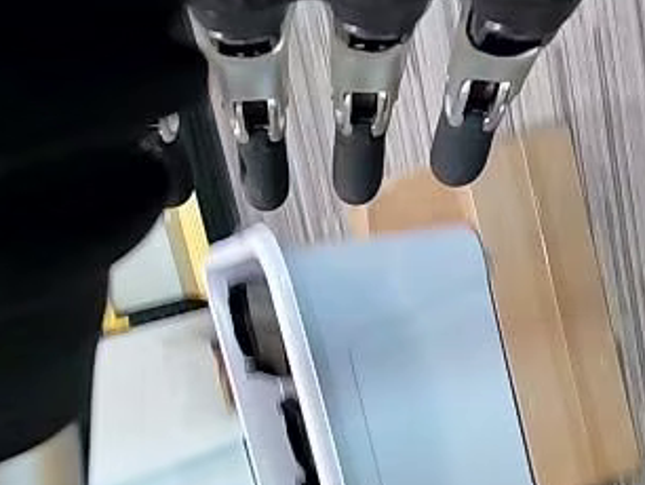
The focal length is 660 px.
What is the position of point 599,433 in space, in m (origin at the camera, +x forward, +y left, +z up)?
(0.786, -0.335, -0.231)

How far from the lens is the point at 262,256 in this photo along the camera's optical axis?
632mm

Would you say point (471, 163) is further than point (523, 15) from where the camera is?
Yes

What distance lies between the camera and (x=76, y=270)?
0.200 ft

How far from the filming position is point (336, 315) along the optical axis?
648mm

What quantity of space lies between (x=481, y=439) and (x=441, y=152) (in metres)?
0.626

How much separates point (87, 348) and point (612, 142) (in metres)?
0.734

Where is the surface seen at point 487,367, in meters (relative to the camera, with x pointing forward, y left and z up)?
(0.730, -0.184, -0.141)

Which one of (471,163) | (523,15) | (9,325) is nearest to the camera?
(9,325)

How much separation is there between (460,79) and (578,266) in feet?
2.241

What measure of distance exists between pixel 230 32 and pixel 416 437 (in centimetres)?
62.8

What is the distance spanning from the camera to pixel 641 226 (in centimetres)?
70.7

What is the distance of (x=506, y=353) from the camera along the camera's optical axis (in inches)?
29.14

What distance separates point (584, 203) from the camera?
2.515 ft

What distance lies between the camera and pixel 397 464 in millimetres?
680

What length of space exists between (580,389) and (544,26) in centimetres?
74.4

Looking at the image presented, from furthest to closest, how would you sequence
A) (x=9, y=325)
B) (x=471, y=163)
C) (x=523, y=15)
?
(x=471, y=163), (x=523, y=15), (x=9, y=325)

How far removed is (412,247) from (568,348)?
23.9 cm

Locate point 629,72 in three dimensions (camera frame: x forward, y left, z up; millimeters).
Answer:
(671, -302, 166)

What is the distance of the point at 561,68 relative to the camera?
29.28 inches

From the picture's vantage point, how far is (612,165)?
2.367ft
